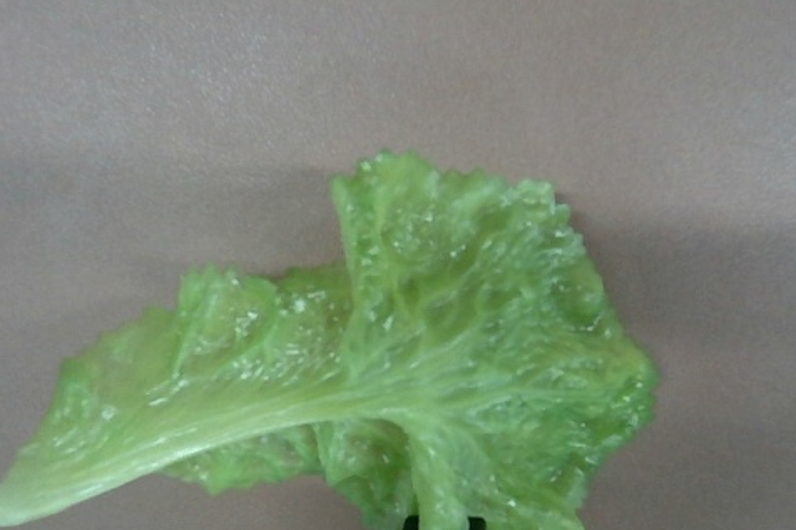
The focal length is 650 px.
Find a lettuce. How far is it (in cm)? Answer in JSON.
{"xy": [454, 370], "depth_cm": 14.1}
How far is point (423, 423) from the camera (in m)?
0.14
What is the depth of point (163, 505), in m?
0.19
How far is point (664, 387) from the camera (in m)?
0.19
